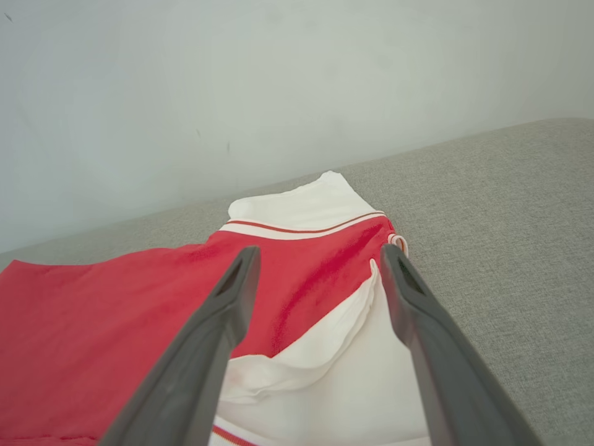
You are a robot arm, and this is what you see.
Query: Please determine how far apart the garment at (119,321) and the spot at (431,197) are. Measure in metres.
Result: 0.295
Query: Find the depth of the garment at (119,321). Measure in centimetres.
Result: 25.9
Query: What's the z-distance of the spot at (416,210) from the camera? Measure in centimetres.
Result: 26.6
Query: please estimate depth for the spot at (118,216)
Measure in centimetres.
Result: 61.0
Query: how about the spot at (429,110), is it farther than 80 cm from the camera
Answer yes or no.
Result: no
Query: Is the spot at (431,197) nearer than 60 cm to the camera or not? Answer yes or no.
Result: yes
